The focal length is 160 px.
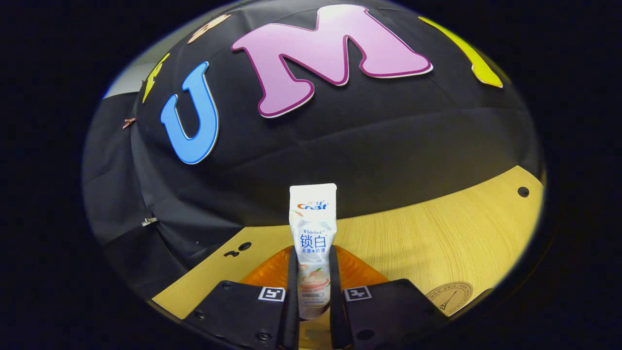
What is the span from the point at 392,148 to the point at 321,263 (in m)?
0.270

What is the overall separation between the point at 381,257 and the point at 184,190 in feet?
2.482

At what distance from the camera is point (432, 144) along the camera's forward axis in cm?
24.8

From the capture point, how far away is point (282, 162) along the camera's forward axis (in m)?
0.355

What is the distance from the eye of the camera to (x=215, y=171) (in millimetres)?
419

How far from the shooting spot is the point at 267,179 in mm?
396

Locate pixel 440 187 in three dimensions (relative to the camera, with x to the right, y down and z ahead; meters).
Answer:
(0.328, 0.023, 0.295)

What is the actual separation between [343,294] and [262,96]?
35.7cm

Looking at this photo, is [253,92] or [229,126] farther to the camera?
[229,126]

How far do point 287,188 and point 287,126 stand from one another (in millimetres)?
186

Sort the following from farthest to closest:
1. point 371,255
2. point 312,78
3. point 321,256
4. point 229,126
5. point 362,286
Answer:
point 229,126
point 371,255
point 312,78
point 321,256
point 362,286

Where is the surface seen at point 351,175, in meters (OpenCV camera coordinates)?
(0.087, -0.011, 0.340)

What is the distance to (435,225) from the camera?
24.4cm

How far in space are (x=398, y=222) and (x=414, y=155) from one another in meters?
0.181

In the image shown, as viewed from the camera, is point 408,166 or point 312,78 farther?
point 408,166

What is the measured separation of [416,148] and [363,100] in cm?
15.4

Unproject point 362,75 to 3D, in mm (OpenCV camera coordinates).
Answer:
(91, -214, 211)

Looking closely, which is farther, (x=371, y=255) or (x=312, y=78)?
(x=371, y=255)

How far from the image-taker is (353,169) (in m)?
0.331

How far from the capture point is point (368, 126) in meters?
0.266

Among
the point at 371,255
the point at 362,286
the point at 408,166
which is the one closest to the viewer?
the point at 362,286

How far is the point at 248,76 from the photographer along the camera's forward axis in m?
0.246

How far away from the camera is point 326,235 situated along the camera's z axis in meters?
0.128
